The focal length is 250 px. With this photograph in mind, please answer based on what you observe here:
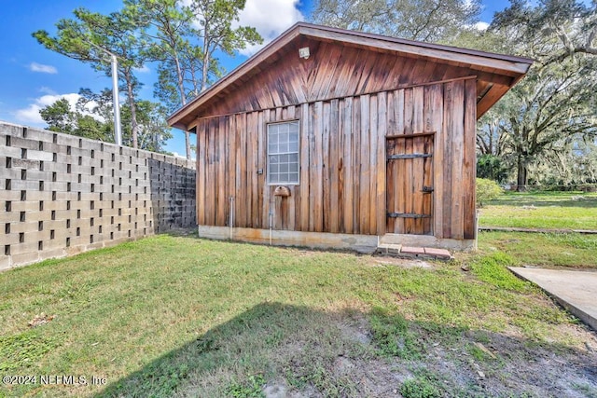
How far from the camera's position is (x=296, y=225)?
17.1 ft

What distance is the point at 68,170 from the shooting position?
435cm

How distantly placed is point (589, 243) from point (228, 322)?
6604mm

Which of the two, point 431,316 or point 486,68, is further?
point 486,68

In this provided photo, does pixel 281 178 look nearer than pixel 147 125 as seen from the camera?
Yes

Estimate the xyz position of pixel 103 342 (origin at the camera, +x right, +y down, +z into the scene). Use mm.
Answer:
(-1574, 1157, 1980)

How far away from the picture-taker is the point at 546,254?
4086 millimetres

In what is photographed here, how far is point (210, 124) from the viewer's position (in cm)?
616

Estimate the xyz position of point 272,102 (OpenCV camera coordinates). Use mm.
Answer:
(-575, -2154, 5512)

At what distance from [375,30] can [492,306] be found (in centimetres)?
1548

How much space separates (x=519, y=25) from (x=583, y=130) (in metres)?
10.5

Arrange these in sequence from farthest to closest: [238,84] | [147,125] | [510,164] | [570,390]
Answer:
[147,125] > [510,164] > [238,84] > [570,390]

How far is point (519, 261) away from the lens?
3.83 metres

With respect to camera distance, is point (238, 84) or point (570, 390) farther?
point (238, 84)

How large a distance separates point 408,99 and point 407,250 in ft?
8.86

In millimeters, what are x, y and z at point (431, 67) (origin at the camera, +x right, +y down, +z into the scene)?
(2347, -2322, 4340)

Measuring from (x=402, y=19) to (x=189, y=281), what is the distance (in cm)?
1616

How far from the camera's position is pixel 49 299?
108 inches

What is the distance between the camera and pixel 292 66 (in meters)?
5.42

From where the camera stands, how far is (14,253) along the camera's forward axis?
11.9 ft

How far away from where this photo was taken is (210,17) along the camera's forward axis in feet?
47.8

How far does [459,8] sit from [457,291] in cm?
1566

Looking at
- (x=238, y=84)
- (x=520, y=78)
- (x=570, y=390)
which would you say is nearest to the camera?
(x=570, y=390)
